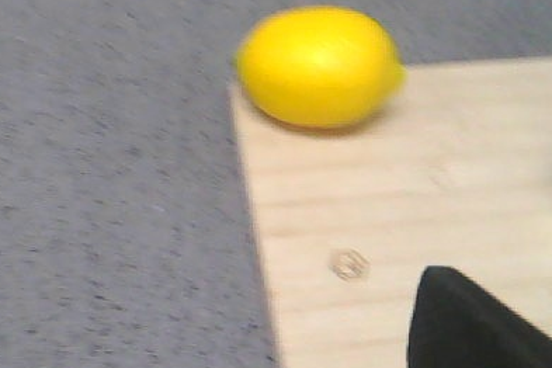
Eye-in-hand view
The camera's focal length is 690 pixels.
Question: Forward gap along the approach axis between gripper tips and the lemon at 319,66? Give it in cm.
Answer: About 23.9 centimeters.

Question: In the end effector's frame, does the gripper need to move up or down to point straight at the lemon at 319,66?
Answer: The gripper should go down.

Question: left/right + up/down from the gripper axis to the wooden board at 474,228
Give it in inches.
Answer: Shift 5.7 inches right and 4.1 inches down.

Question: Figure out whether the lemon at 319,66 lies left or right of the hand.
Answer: Right, no doubt.

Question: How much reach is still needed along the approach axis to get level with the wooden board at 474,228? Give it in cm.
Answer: Roughly 20.8 centimeters.

